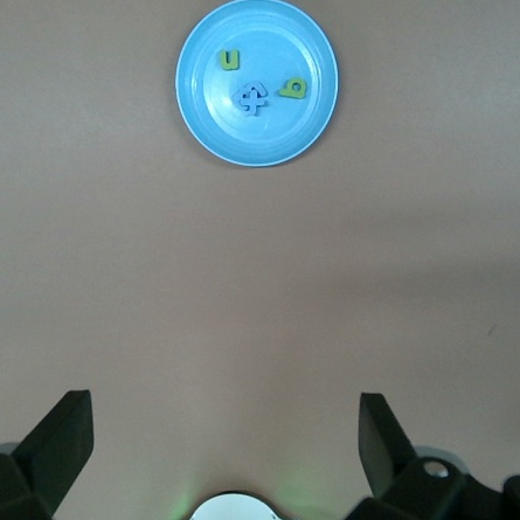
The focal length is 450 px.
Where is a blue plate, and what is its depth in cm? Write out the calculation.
Location: (256, 82)
Edge pixels: (175, 82), (337, 82)
Size in the image = 337 − 175 = 162 px
Real size ≈ 19.8 cm
Depth = focal length × real size / size in the image = 450 × 19.8 / 162 = 55.0 cm
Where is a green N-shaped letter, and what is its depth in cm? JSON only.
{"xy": [228, 59], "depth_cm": 56.4}
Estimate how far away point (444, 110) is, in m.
0.580
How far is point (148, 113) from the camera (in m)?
0.585
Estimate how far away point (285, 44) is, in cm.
55.9
